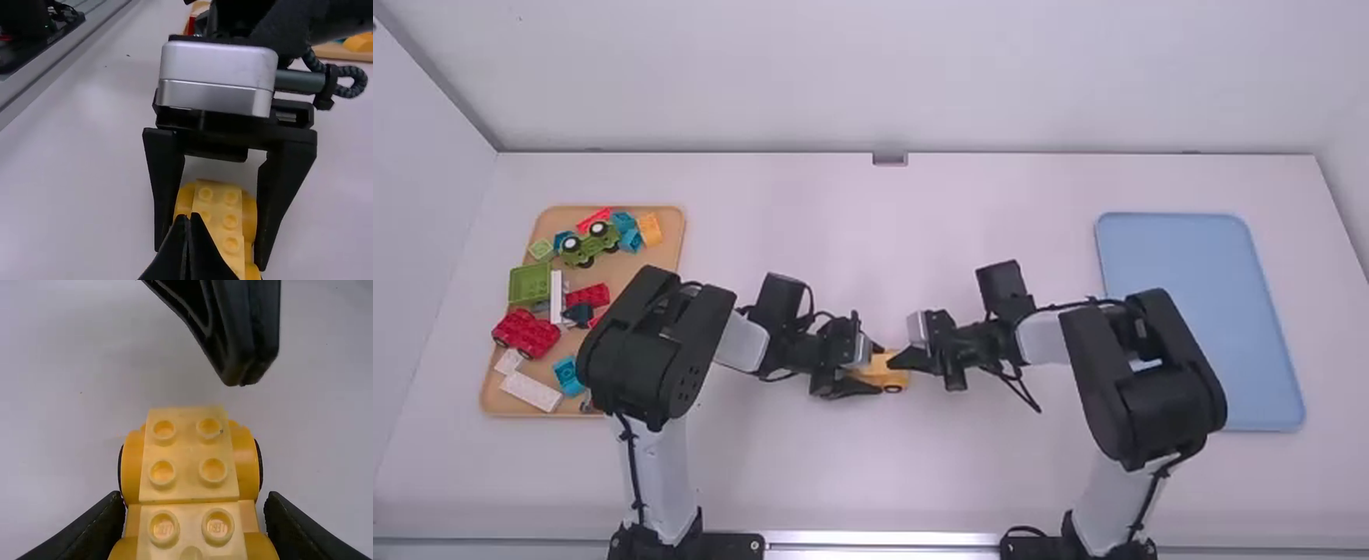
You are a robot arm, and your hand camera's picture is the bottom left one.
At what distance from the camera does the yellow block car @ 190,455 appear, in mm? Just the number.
83
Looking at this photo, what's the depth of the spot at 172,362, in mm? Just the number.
174
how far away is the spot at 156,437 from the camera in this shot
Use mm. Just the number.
85
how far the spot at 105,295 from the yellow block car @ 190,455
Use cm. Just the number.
23.5
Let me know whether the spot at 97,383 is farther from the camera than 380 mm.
no
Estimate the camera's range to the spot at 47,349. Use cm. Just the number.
18.6
